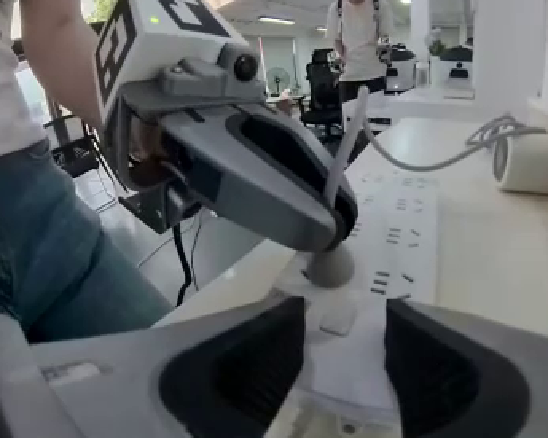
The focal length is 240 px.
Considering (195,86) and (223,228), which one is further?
(223,228)

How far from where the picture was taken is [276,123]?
154mm

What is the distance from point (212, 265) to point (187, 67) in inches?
53.71

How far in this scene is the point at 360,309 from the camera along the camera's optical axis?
12.8 cm

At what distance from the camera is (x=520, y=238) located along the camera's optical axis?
141mm

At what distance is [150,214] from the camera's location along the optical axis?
18.2cm

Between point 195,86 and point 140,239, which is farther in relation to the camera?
point 140,239

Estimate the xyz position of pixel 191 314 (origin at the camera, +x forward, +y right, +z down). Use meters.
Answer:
(0.176, -0.060, 0.068)

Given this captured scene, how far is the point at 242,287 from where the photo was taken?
0.181 metres

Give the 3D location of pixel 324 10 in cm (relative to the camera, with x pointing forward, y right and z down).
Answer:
(365.1, 74.6, -413.1)

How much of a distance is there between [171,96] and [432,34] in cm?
176.8

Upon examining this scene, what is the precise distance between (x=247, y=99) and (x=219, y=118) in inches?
1.60

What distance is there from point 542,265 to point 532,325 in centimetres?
6.2

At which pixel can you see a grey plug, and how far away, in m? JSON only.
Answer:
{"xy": [328, 266], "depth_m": 0.144}

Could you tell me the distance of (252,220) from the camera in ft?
0.372

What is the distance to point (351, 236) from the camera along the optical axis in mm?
170

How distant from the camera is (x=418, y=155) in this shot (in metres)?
0.317

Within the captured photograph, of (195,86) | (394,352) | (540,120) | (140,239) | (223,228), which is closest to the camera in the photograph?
(394,352)
